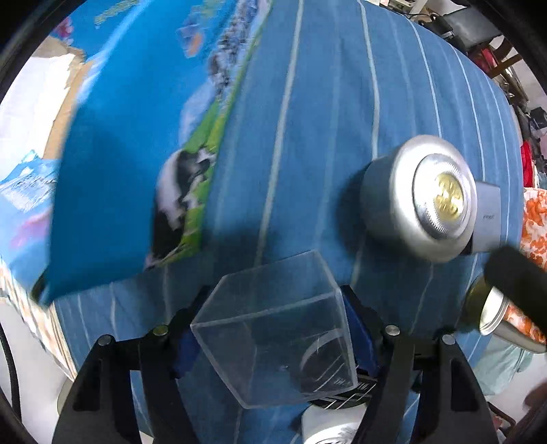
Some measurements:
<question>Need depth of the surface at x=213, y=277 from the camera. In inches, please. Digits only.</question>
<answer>5.7</answer>
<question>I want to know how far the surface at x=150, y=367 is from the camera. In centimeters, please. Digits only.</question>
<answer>5.0</answer>
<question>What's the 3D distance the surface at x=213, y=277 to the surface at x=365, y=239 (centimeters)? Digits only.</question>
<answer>11.3</answer>
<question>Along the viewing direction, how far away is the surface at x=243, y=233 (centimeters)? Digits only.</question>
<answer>14.2</answer>
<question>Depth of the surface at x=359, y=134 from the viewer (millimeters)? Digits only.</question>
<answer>133</answer>
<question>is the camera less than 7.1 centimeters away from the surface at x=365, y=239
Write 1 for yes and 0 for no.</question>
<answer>0</answer>
